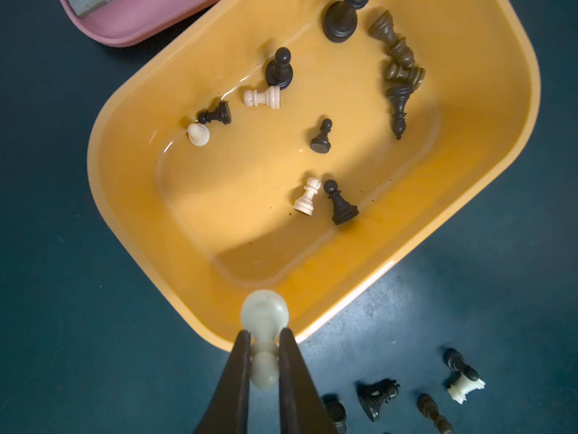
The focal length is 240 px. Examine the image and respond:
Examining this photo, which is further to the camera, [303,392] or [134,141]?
[134,141]

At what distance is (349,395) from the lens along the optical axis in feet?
0.73

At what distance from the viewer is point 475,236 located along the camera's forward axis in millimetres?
224

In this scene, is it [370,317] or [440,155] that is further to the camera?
[370,317]

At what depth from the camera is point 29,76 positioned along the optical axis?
16.0cm

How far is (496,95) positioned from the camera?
0.536ft

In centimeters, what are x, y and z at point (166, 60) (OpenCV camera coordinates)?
(-6.3, -7.6, 11.7)

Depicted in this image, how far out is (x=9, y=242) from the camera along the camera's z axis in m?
0.17

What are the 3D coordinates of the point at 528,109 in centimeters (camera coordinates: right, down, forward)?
(13.4, -5.7, 15.0)

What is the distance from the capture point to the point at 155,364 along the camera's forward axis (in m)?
0.20

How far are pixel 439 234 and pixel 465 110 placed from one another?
92 millimetres

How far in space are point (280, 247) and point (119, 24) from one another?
0.644 feet

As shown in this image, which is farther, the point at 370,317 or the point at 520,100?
the point at 370,317

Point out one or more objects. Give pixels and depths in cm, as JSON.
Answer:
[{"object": "shallow yellow-orange plastic storage box", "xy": [123, 225], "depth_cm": 12.2}, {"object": "cream-white turned pawn", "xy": [264, 319], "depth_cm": 9.5}]

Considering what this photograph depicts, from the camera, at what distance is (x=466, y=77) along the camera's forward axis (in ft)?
0.57

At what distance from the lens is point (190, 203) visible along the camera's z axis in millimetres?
183

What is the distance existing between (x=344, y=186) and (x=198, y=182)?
11.6cm

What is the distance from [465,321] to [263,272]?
18.2 centimetres
